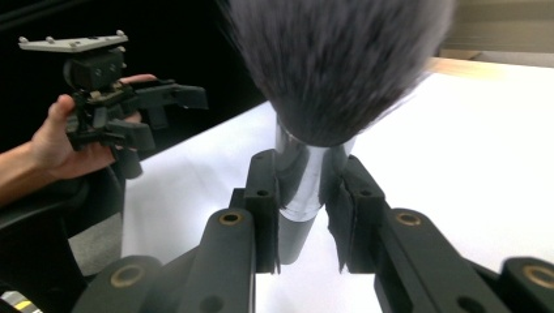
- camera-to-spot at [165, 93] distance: 12.7 inches
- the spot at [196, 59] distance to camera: 38.2 inches
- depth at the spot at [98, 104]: 11.1 inches
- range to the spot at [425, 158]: 11.5 inches
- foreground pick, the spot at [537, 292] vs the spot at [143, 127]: the spot at [537, 292]
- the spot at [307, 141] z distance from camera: 2.8 inches
